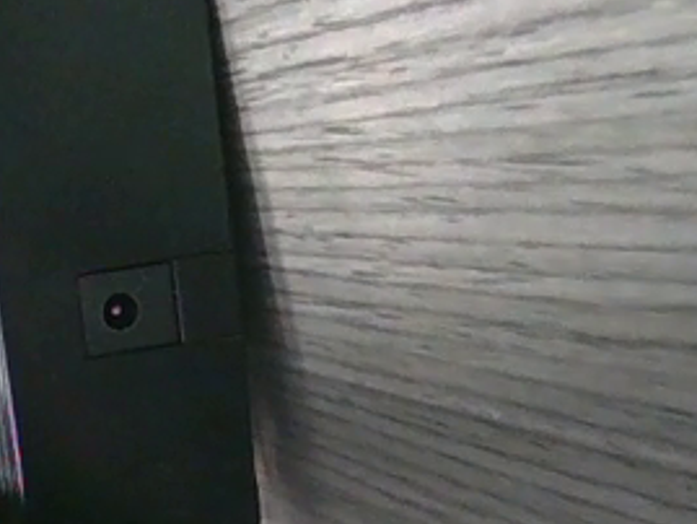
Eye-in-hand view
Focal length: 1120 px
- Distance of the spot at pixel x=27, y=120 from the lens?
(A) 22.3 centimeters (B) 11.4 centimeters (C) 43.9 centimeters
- B
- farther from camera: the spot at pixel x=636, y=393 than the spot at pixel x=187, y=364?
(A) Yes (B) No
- B
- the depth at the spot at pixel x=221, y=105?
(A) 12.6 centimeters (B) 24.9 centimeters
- A
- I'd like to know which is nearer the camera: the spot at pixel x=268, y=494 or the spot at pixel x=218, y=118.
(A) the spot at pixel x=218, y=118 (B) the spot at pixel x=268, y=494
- A
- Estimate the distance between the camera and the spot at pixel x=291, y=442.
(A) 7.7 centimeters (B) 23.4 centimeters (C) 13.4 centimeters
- C
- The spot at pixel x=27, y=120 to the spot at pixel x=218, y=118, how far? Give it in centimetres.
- 2.1 centimeters
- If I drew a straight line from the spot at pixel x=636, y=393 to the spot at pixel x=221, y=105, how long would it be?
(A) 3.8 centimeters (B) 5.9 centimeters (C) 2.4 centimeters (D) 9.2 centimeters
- B
